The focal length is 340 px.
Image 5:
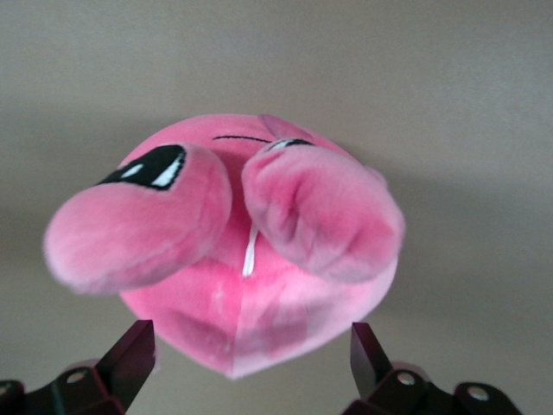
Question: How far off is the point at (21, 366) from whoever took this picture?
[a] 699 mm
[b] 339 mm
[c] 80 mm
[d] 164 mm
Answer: [b]

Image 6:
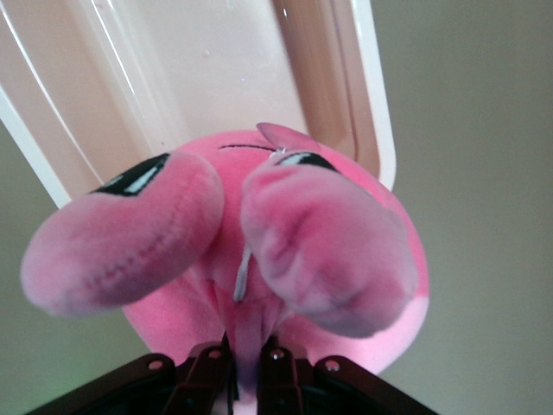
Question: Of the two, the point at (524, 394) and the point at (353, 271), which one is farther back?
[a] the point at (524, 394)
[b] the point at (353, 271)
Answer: [a]

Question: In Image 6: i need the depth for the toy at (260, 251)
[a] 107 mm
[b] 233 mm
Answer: [a]

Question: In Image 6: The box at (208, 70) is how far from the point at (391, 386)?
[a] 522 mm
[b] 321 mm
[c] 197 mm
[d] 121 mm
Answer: [b]

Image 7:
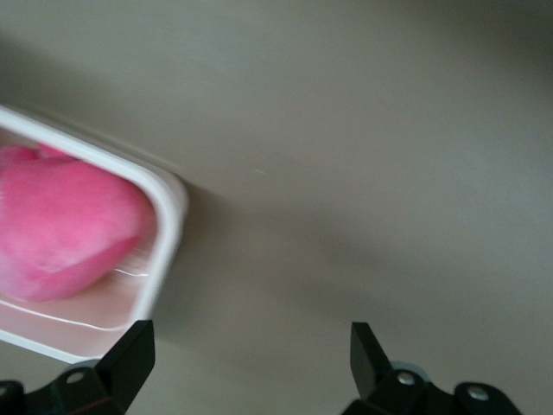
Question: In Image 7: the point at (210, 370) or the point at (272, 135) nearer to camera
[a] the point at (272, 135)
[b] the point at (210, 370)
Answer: [a]

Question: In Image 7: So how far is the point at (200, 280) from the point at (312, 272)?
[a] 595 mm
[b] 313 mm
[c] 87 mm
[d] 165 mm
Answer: [d]

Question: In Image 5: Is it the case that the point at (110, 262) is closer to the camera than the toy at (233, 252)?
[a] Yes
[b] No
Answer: [a]

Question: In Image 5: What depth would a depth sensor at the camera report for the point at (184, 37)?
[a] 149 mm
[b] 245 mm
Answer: [b]

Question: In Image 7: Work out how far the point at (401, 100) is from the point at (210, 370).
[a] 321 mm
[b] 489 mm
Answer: [b]

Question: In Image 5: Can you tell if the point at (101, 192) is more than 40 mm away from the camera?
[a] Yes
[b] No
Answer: [a]

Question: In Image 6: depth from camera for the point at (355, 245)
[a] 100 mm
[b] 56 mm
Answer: [a]

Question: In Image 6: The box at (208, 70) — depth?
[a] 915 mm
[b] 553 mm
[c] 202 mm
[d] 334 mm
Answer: [d]

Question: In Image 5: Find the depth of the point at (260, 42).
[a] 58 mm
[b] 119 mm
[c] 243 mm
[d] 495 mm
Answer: [c]

